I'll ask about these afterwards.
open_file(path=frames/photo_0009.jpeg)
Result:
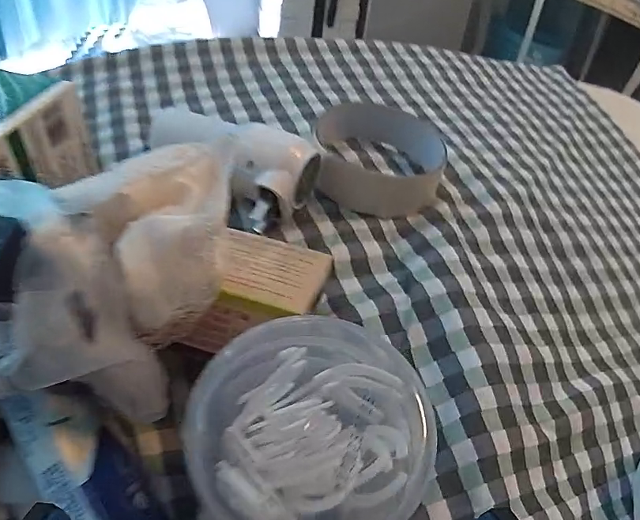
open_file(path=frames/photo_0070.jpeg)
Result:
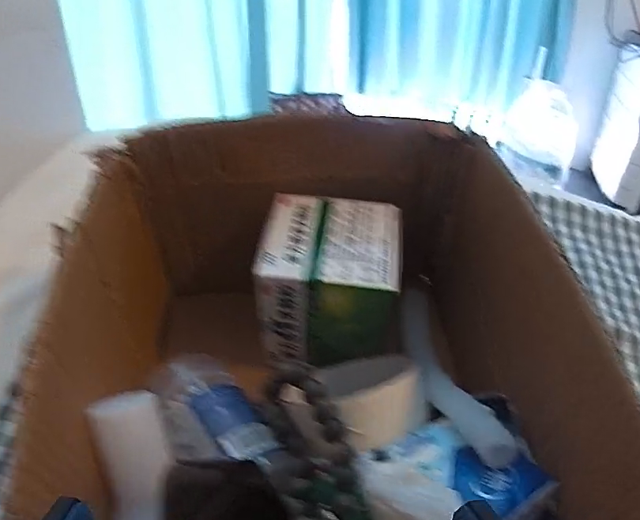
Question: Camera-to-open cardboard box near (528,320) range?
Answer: 23.4 cm.

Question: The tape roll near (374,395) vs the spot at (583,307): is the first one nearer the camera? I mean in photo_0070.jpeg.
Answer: No.

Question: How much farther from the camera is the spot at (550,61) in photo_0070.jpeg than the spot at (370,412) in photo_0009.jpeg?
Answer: 161.7 cm.

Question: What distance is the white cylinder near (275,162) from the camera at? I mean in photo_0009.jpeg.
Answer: 24.4 cm.

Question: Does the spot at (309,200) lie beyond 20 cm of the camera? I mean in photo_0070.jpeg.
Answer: Yes.

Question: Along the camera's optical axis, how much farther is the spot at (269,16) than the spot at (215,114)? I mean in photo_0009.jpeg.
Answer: 99.3 cm.

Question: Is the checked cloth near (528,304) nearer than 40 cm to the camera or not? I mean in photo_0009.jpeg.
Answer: Yes.

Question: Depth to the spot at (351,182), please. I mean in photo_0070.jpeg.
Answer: 30.6 cm.

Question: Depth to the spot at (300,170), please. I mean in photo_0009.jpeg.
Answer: 24.3 cm.

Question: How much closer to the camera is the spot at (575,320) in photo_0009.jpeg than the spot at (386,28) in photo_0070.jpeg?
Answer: 168.6 cm.

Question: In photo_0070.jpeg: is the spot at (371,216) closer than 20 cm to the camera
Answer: No.

